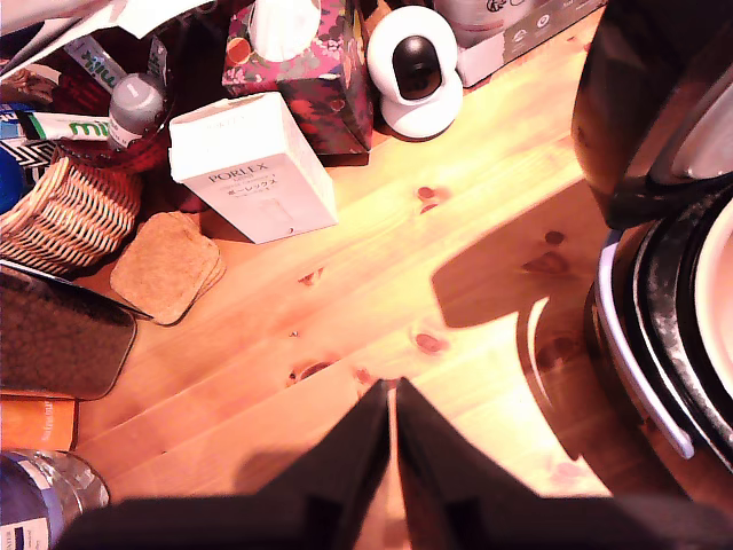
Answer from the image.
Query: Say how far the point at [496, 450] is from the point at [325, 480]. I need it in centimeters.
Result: It's about 23.4 cm.
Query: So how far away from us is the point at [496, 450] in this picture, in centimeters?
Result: Depth: 29.4 cm.
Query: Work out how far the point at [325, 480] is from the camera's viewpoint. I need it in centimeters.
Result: About 8.4 cm.
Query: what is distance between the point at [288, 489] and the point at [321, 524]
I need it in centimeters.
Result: About 2.1 cm apart.
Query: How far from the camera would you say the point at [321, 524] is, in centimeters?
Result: About 6.2 cm from the camera.
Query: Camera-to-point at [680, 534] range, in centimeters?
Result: Maybe 5.1 cm.
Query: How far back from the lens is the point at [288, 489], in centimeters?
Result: The depth is 8.2 cm.
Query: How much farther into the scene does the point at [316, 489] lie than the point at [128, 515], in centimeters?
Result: 2.4 cm behind.
